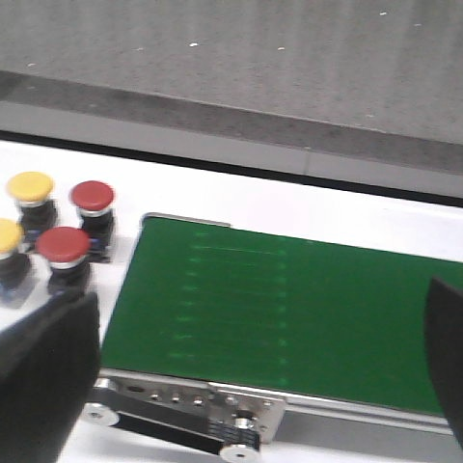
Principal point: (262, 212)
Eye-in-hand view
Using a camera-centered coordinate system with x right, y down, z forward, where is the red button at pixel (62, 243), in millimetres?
[-159, 25, 380]
